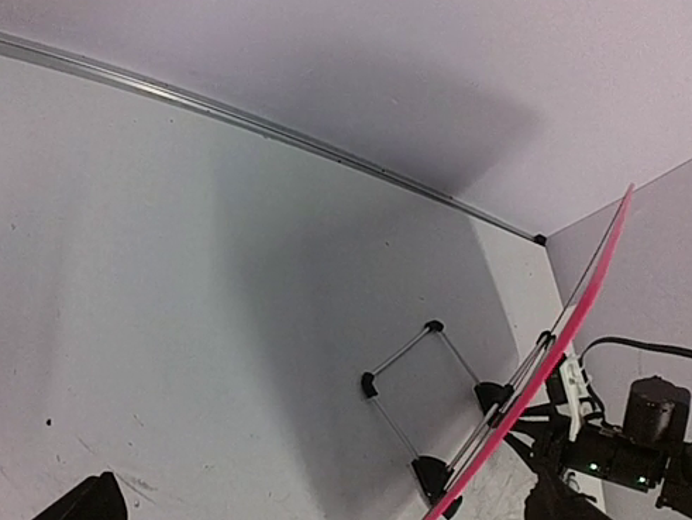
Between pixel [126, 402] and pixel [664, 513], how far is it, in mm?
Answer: Approx. 839 mm
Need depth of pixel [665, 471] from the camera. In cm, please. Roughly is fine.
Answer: Approx. 38 cm
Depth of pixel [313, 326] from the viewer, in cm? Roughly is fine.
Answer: Approx. 45 cm
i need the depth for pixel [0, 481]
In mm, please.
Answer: Approx. 228 mm
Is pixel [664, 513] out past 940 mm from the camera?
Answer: Nope
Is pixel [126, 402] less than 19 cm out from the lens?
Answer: Nope
